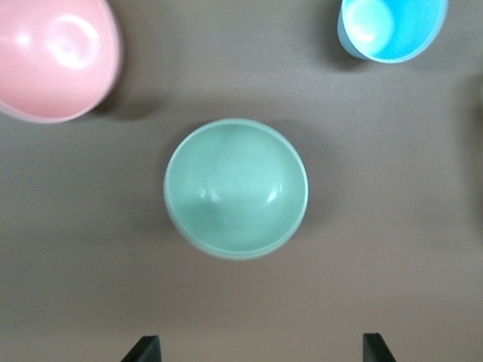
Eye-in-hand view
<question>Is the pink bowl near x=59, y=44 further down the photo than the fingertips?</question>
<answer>No.</answer>
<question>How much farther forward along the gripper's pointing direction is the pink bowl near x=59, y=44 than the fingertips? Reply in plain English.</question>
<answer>About 180mm.</answer>
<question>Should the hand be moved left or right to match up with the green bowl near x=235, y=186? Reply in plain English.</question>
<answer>Left!</answer>
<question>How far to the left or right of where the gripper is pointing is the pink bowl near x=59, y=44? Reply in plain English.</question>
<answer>199mm to the left or so.</answer>
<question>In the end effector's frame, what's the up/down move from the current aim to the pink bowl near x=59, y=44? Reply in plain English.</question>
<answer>Around 199mm up, I think.</answer>
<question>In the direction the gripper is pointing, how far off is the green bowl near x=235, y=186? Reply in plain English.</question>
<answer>It's 212mm.</answer>
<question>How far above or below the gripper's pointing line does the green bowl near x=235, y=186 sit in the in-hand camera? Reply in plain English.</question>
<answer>Around 65mm up, I think.</answer>
